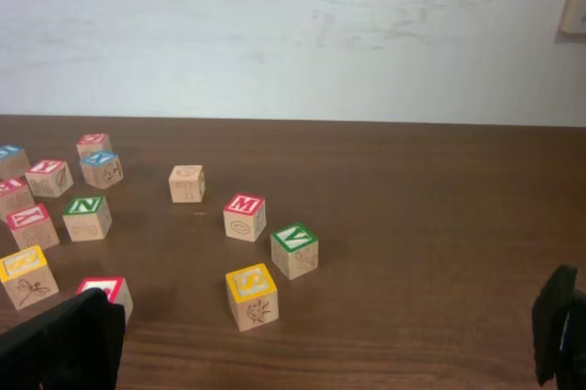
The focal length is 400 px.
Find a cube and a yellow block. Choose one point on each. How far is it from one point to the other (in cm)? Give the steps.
Cube: pixel (86, 212), depth ≈ 36.7 cm
Yellow block: pixel (21, 262), depth ≈ 30.9 cm
Difference in the image plane ≈ 3.7 cm
Depth difference = 36.7 − 30.9 = 5.8 cm
Straight-line distance = √(difference in the image plane² + depth difference²) = √(3.7² + 5.8²) = 6.9 cm
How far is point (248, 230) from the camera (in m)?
0.375
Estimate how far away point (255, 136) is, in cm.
57.5
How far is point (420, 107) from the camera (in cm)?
61.5
